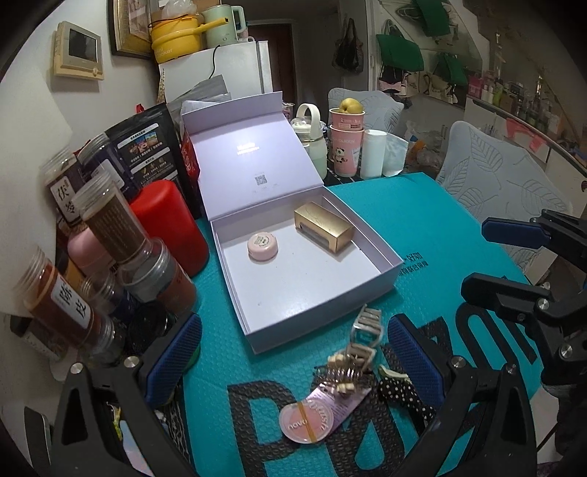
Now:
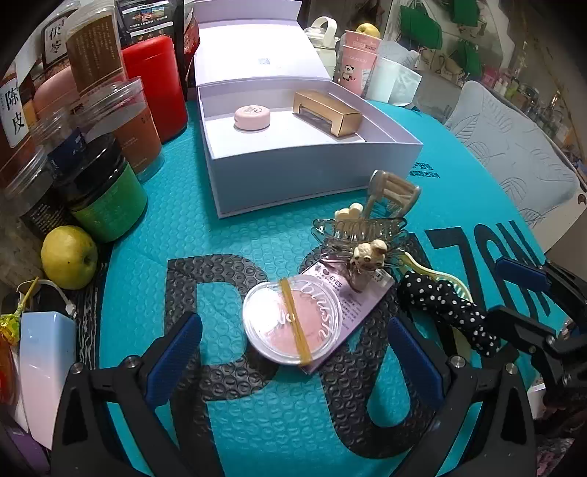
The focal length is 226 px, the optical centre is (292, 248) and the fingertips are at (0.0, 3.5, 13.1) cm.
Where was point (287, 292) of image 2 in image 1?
[302, 409]
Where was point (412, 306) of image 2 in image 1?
[387, 399]
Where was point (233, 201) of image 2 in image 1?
[263, 343]
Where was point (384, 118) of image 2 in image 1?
[372, 232]
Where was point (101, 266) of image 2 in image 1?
[177, 387]
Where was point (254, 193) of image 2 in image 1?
[277, 339]
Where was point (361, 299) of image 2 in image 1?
[348, 403]
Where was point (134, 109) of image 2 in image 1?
[169, 275]
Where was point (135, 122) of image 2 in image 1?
[173, 285]
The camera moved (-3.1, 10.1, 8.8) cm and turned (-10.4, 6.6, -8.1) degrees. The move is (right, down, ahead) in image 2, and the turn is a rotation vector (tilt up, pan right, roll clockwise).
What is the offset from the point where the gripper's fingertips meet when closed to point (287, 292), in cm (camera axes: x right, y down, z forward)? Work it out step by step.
In image 1: (302, 409)
Lens distortion: too large to triangulate
Depth ~ 12.4 cm
Right of the camera = (x - centre x) * depth / focal length = (287 - 292) * 12.4 / 226 = -0.3 cm
Down from the camera = (y - centre y) * depth / focal length = (292 - 248) * 12.4 / 226 = 2.4 cm
Offset = (right, down, depth) - fingertips = (-0.3, 2.4, 12.4) - (0.0, 3.5, 13.1) = (-0.3, -1.1, -0.7) cm
Between the fingers? maybe
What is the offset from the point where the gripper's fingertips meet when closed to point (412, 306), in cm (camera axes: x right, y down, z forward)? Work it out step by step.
In image 1: (387, 399)
Lens distortion: too large to triangulate
Depth ~ 14.9 cm
Right of the camera ~ 9.1 cm
Down from the camera ~ 4.4 cm
Offset = (right, down, depth) - fingertips = (9.1, 4.4, 14.9) - (0.0, 3.5, 13.1) = (9.1, 0.9, 1.8) cm
Between the fingers? no
